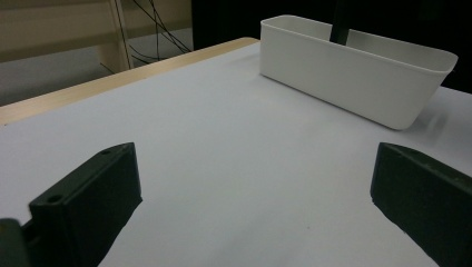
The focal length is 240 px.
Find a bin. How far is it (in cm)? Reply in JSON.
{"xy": [346, 72], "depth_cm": 34.6}
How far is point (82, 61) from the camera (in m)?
2.005
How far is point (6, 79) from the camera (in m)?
1.691
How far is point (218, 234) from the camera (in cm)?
20.8
